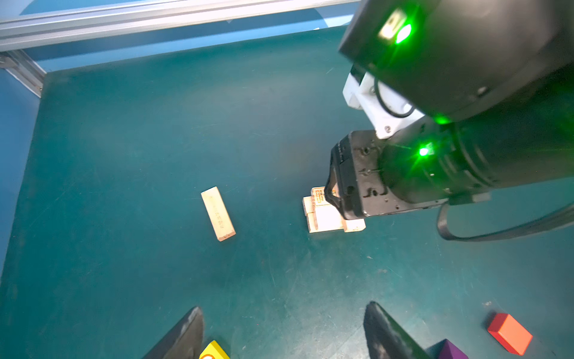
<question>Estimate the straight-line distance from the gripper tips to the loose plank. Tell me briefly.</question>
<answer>The fingertips are 9 in from the loose plank.</answer>
